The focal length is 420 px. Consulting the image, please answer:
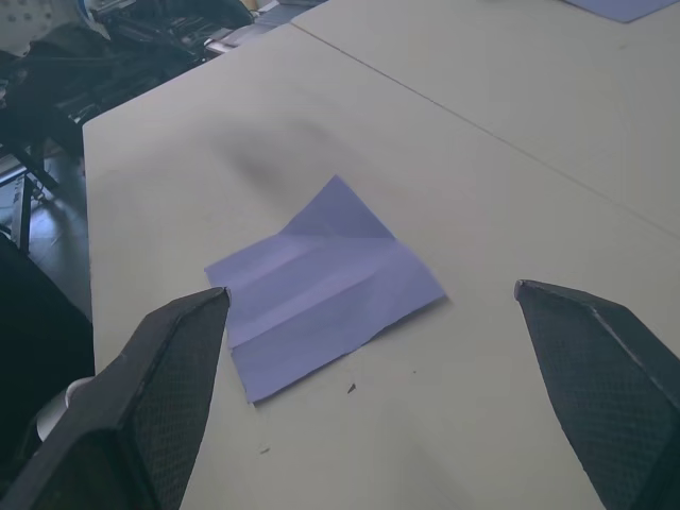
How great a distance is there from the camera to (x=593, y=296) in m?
0.081

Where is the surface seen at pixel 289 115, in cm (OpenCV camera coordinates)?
(-5.9, -16.0, 48.5)

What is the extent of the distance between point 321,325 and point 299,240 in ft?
0.282

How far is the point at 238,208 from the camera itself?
386 mm

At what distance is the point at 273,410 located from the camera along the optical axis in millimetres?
239

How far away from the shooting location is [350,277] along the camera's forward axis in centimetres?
28.4

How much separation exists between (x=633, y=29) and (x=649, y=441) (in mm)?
481

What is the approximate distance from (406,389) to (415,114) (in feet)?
0.930

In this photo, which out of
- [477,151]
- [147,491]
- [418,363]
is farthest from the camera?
[477,151]

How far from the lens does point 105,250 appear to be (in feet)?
1.335

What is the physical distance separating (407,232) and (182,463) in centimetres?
24.8

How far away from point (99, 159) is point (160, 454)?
58.0 centimetres

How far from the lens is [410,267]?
0.903 feet

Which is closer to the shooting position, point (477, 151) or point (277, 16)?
point (477, 151)

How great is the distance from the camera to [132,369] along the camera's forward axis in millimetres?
63

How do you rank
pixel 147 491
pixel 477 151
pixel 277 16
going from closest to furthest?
pixel 147 491, pixel 477 151, pixel 277 16

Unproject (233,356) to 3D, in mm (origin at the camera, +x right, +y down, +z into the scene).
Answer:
(-69, 67, 269)

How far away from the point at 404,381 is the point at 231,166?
31.0 centimetres

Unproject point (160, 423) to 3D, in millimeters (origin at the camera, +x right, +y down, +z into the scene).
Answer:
(-28, 27, 64)

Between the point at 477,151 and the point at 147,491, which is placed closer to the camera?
the point at 147,491

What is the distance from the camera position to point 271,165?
1.384 ft

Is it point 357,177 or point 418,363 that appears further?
point 357,177

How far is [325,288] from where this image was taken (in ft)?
0.934
